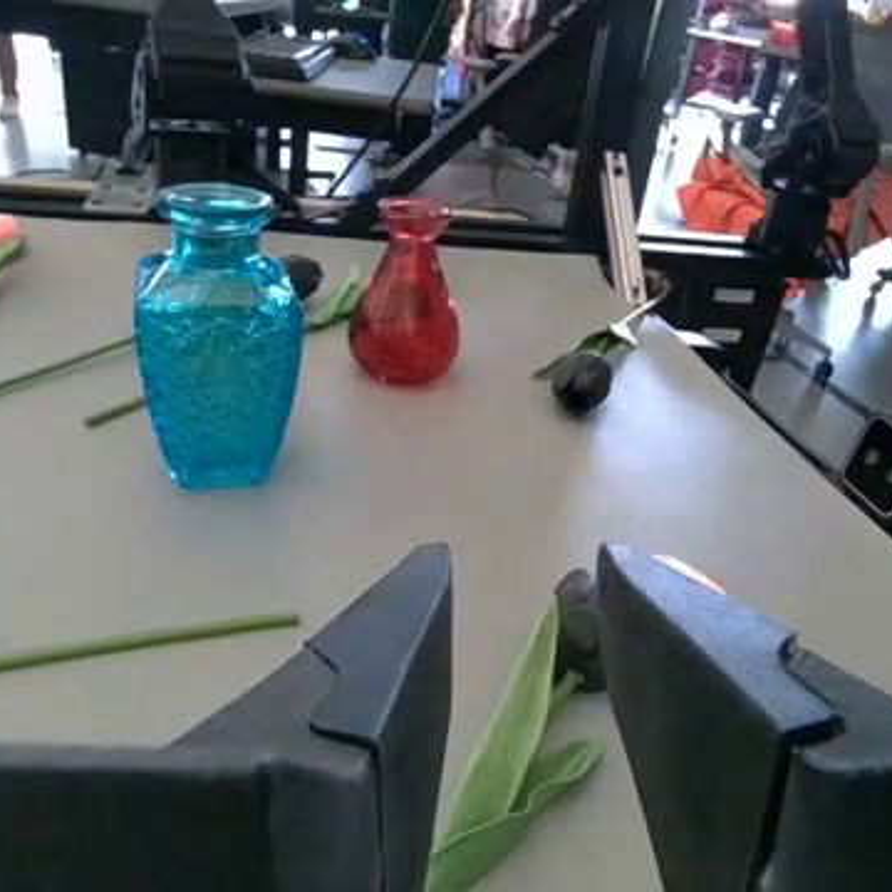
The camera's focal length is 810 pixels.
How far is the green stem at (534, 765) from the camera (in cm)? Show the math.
Real span ≈ 3.4 cm
Opposite edges: (481, 739), (575, 785)
Span in pixels = √((575 − 481)² + (785 − 739)²) = 105 px
Depth = focal length × real span / span in pixels = 810 × 3.4 / 105 = 26.2 cm
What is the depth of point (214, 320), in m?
0.322
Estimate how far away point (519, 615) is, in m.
0.325
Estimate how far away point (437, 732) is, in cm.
8.9
